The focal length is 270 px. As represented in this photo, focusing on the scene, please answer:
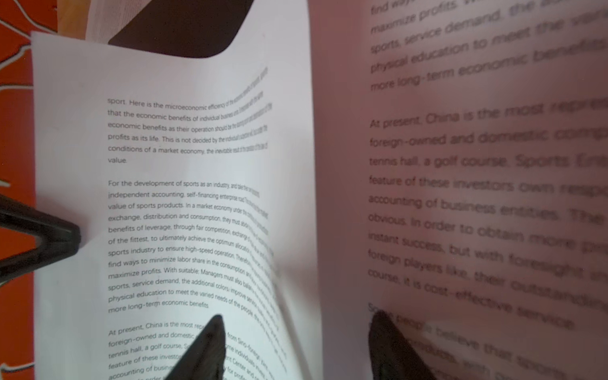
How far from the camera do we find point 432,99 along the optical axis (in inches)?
3.37

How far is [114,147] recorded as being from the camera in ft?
0.498

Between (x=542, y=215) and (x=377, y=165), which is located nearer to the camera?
(x=542, y=215)

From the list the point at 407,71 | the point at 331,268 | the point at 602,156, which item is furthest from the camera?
the point at 331,268

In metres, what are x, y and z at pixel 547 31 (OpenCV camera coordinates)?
(0.062, -0.038, 0.067)

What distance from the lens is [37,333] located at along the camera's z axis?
0.152m

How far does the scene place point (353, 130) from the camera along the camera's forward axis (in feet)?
0.342

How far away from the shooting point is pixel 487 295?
81 mm

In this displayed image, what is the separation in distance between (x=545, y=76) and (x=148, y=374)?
8.98 inches

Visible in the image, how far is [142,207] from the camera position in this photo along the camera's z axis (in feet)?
0.519

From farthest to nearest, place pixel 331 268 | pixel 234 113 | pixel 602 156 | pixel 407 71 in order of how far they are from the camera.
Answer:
pixel 234 113 > pixel 331 268 > pixel 407 71 > pixel 602 156

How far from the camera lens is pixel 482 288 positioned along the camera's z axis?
8.2cm

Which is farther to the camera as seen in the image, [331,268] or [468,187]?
[331,268]

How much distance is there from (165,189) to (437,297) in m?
0.149

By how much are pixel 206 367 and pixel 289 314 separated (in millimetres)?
58

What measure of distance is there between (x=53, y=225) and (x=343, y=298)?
0.152 m

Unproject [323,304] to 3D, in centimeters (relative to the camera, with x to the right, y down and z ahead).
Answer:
(0.8, 4.6, 12.0)

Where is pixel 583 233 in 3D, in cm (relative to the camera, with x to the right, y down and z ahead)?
(6.8, 1.0, 6.7)

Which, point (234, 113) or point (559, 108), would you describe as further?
point (234, 113)

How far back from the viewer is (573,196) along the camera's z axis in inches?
2.67

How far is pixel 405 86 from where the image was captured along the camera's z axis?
91 millimetres

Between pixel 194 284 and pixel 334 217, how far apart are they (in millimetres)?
106

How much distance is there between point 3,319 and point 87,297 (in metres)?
0.591
